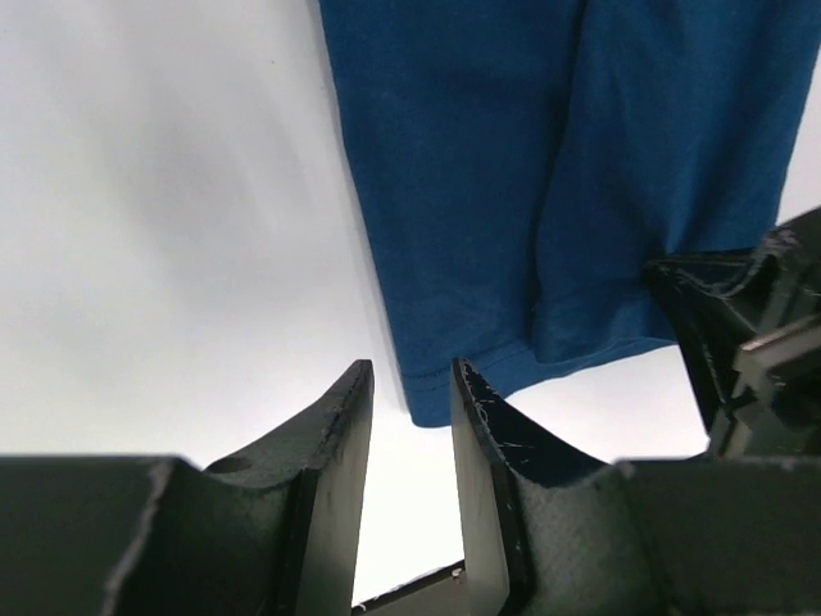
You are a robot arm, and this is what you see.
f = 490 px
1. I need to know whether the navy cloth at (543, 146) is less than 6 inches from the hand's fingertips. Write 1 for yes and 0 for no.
1
